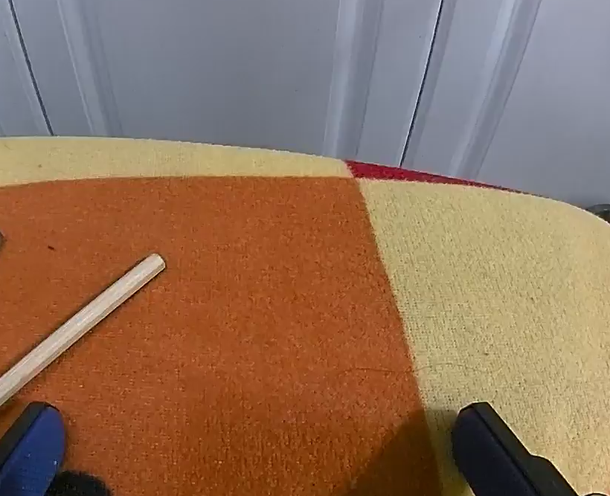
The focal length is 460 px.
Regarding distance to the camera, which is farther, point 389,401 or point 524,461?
point 389,401

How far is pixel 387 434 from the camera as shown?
0.109 m

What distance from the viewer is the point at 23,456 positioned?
0.246 feet

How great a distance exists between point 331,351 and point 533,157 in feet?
1.752

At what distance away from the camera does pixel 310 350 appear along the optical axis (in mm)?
122

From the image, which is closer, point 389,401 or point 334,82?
point 389,401

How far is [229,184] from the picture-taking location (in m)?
0.160

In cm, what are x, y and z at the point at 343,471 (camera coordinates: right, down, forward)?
(1.0, 5.4, 10.2)

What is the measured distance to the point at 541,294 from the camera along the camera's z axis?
142 millimetres

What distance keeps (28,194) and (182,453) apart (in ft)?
0.380

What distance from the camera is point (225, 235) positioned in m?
0.145

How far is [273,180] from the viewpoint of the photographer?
162mm

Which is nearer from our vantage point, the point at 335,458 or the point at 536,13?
the point at 335,458

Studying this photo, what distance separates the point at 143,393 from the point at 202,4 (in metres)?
0.405

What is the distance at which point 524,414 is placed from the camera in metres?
0.114

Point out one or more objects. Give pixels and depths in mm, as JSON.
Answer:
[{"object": "towel-covered table", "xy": [248, 287], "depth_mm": 133}]

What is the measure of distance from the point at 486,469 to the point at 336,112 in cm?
46.4

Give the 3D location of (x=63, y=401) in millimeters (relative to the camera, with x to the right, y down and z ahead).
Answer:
(-64, 41, 105)
